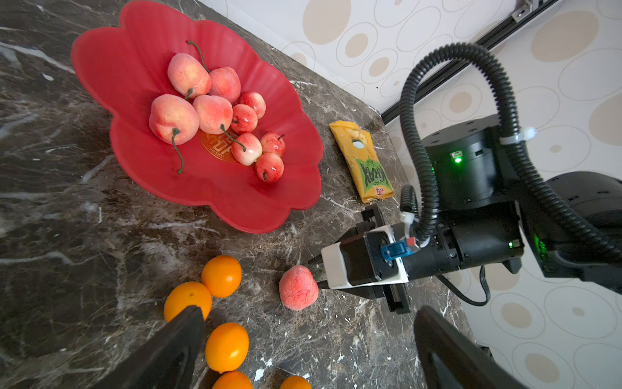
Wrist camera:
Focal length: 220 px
Prompt: Which horizontal and vertical shift centers the end effector on the red flower-shaped fruit bowl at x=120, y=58 (meters)?
Response: left: 0.16 and up: 0.10

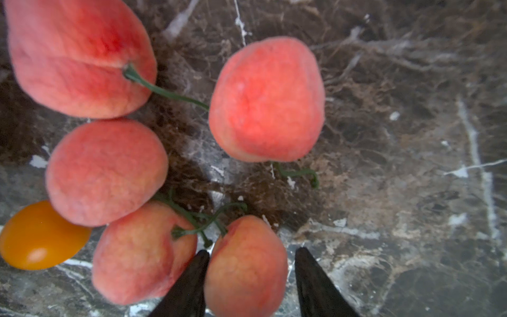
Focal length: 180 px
Prompt: Which horizontal and vertical shift centers the end effector on the peach at x=74, y=41 (meters)?
Response: left: 0.05 and up: 0.09

